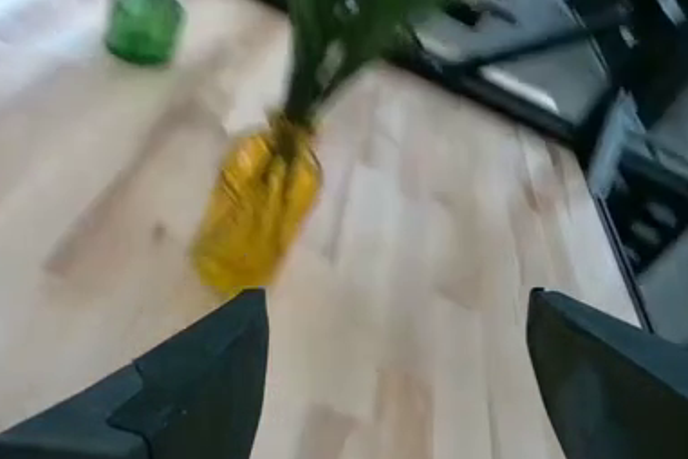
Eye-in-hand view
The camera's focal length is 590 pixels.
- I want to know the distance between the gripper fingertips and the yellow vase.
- The Euclidean distance from the gripper fingertips to the yellow vase is 25.2 centimeters.
